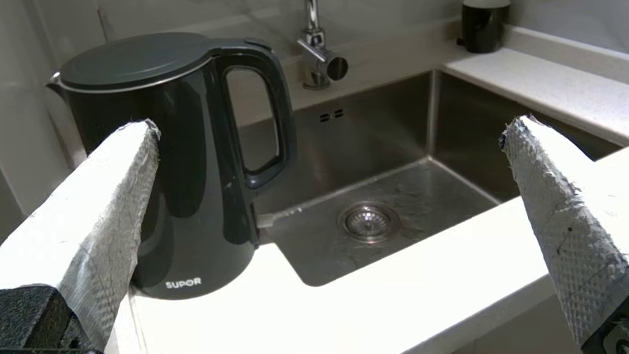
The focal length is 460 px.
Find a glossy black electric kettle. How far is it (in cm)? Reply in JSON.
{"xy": [177, 166], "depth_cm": 37.3}
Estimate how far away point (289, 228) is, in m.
0.851
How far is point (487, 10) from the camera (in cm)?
87.0
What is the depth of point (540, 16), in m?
0.861
